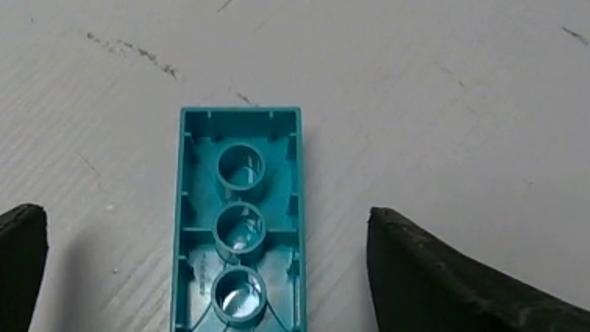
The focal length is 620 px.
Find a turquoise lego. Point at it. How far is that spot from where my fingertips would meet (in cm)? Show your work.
Where the fingertips would meet: pixel (203, 221), depth ≈ 14.9 cm
Turquoise lego: pixel (239, 271), depth ≈ 14.7 cm
Ahead = object depth − fingertip depth = 14.7 − 14.9 = -0.2 cm
Right of the fingertips ≈ 0.9 cm
Down from the fingertips ≈ 1.2 cm
Straight-line distance = √(ahead² + right² + down²) = √((-0.2)² + 0.9² + 1.2²) = 1.5 cm
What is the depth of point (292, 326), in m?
0.151
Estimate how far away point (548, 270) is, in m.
0.165
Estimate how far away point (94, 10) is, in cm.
20.1
